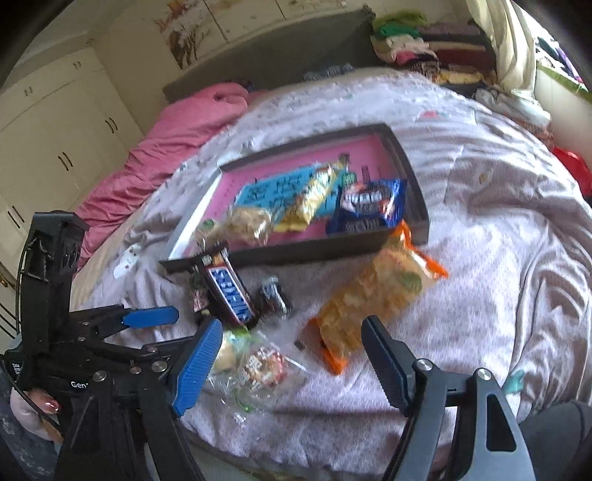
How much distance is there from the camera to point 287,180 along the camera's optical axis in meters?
0.31

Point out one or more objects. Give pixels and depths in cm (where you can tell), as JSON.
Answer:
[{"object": "clear-wrapped sweet", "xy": [259, 366]}, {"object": "orange packet", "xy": [370, 300], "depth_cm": 14.0}]

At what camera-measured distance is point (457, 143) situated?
224mm

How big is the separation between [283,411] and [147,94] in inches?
121.20

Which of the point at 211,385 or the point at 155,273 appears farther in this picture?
the point at 155,273

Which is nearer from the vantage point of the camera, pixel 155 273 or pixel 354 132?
pixel 155 273

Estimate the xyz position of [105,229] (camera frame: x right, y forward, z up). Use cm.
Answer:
(-66.5, 59.5, 10.5)

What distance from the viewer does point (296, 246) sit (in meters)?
0.19

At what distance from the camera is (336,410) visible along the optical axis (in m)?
0.12

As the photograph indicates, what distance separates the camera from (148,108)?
72.86 inches

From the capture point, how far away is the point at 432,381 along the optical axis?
0.198 ft

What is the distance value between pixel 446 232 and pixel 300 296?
0.15 metres

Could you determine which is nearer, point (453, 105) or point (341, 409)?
point (341, 409)

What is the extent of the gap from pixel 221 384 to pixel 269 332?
60 millimetres

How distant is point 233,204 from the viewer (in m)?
0.33

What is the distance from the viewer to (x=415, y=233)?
0.505 ft

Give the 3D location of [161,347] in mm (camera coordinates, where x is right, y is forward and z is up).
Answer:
(-86, 121, -58)

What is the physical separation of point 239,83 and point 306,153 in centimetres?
182.3
